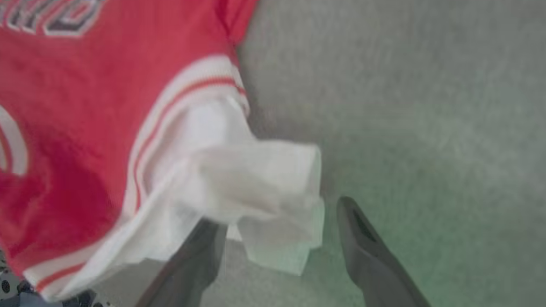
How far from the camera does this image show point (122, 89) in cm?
12.6

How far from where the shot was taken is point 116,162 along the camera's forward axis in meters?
0.129

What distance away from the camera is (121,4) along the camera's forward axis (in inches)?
5.06

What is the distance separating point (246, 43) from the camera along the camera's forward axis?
0.126 metres

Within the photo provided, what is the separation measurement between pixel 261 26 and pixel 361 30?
45mm

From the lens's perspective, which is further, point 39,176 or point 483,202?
point 39,176

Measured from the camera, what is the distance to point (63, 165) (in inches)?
5.30

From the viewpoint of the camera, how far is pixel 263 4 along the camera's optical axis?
12.4cm

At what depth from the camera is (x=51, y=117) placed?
13.9 cm

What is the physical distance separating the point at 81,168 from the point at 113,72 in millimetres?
51

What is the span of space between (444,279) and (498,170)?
0.048 m

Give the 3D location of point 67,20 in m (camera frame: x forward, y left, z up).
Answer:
(0.148, 0.115, 0.075)

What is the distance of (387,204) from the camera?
0.365 ft

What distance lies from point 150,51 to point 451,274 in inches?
6.26

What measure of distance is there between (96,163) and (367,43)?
140mm

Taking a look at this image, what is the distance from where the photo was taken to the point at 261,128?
0.125 m

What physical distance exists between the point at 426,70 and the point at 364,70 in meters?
0.024

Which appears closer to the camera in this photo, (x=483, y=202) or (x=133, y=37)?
(x=483, y=202)

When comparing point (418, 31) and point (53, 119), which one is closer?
point (418, 31)

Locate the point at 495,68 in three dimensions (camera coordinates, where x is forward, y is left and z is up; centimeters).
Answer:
(10.0, -8.6, 3.3)

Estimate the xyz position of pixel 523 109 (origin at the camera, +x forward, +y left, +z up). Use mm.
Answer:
(97, -95, 17)
